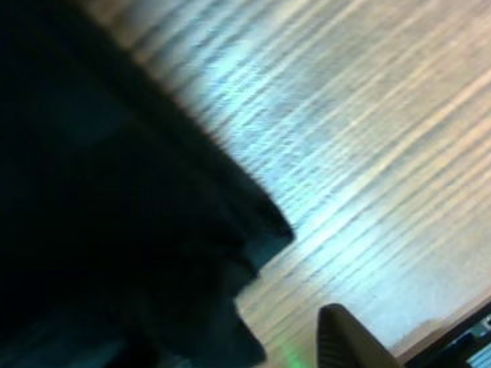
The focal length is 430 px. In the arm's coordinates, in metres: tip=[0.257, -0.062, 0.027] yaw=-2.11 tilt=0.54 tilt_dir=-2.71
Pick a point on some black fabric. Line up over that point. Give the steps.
Black fabric: at (60, 234)
Spot straight below the gripper: (204, 232)
Offset right in the picture ~ -0.033 m
Offset up in the picture ~ 0.015 m
Picture right, in the arm's axes = (cos(yaw), sin(yaw)) = (cos(-2.11), sin(-2.11)) = (-0.513, -0.858)
Picture up, in the arm's axes = (-sin(yaw), cos(yaw)) = (0.858, -0.513)
Move = offset right * picture right + offset up * picture up = -0.033 * (-0.513, -0.858) + 0.015 * (0.858, -0.513) = (0.030, 0.021) m
New position = tip + move = (0.257, -0.062) + (0.030, 0.021) = (0.287, -0.041) m
Length of the move = sqrt(0.030**2 + 0.021**2) = 0.037 m
Lined up before the move (within 0.02 m)? 0.037 >= 0.02, so no
